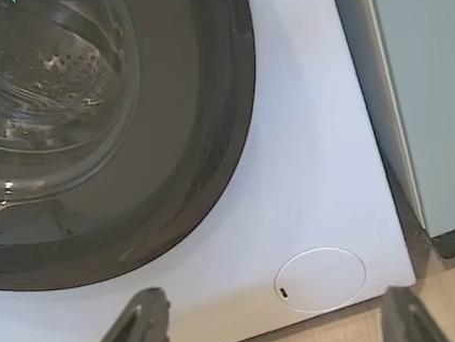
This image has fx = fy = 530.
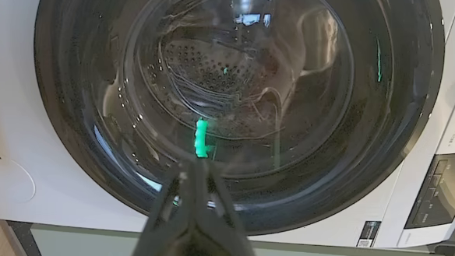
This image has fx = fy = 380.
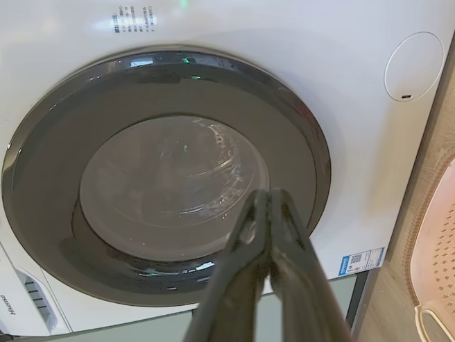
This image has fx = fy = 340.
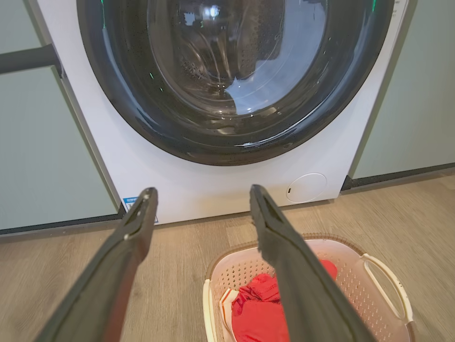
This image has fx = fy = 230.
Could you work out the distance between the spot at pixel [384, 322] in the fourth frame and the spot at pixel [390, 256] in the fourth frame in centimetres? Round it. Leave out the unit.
27
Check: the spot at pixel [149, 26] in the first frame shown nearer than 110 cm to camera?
yes
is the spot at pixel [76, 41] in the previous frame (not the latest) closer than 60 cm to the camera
yes
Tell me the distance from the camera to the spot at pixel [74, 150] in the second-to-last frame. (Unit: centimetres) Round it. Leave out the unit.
50
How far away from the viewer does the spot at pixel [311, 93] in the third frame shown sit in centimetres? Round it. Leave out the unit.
51
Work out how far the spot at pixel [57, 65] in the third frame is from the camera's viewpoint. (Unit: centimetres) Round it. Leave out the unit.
44
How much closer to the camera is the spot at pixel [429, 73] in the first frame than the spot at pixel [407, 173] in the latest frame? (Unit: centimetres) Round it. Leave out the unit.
22
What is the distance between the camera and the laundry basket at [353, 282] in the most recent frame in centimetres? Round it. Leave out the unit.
46
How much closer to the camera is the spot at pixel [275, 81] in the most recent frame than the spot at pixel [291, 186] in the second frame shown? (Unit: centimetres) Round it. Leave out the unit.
11
